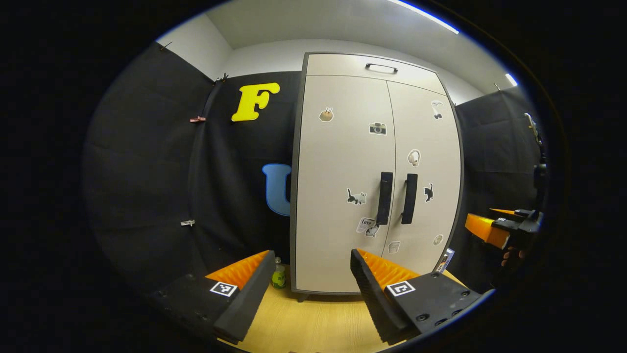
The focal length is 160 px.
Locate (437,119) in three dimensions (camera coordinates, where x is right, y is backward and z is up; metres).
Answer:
(0.386, -0.339, 0.208)

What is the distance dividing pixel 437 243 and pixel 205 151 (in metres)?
1.20

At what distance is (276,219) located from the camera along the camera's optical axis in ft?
2.65

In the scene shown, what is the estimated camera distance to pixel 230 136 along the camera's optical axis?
31.36 inches

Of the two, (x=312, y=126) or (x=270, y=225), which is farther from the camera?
(x=270, y=225)

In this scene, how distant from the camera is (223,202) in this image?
79.3 cm

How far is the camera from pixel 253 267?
0.10 metres

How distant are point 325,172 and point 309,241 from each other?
8.55 inches

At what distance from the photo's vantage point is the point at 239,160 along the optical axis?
31.57 inches

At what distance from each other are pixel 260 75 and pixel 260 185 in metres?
0.84

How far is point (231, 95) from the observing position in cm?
79.6

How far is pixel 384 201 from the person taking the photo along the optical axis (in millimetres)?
340

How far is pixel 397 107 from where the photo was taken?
0.36m

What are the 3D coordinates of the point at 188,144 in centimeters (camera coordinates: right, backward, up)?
(-73.1, -69.3, 22.7)

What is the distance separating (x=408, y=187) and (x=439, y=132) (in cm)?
23.8

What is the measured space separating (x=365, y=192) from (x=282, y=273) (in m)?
0.51

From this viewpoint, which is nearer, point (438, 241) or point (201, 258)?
point (438, 241)

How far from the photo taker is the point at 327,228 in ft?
1.29

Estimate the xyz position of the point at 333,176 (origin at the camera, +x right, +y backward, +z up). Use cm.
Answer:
(5.1, -38.7, 0.7)

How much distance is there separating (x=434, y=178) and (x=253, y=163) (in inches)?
31.98

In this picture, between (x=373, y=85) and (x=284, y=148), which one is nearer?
(x=373, y=85)
